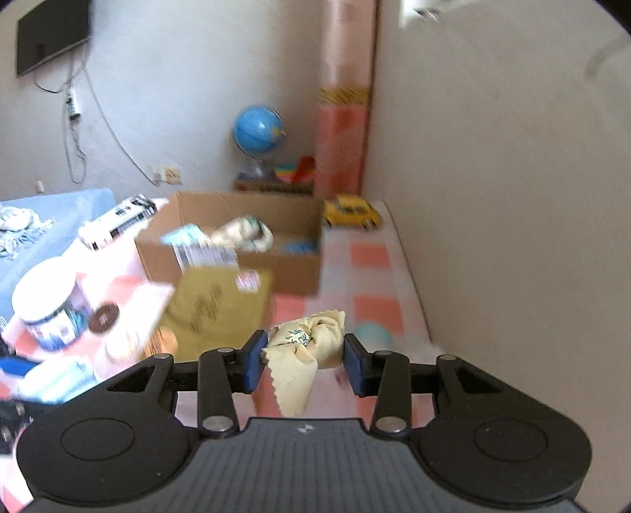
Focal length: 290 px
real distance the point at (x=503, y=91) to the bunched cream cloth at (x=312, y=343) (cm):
23.4
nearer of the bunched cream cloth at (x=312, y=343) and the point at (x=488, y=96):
bunched cream cloth at (x=312, y=343)
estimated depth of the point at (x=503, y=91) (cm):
16.0
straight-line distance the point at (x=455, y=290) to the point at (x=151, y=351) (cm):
27.5
